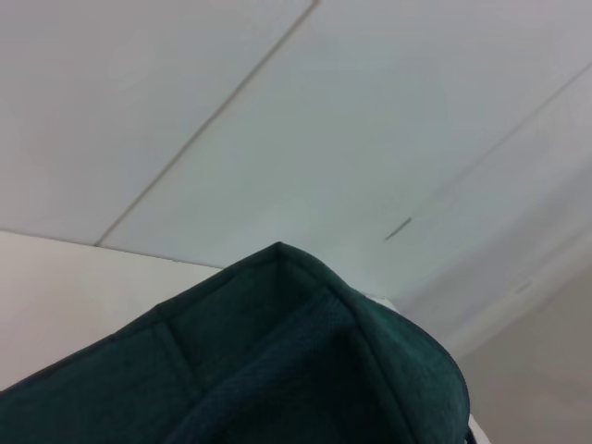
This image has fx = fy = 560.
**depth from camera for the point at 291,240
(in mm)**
603 mm or so.

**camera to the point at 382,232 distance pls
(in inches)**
Depth: 27.7 in.

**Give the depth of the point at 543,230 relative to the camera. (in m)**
Somewhere near 1.055 m.

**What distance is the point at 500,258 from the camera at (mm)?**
The camera is 1063 mm from the point at 500,258.

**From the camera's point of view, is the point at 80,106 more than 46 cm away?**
No

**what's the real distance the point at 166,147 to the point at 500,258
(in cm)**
Around 82.5 cm.

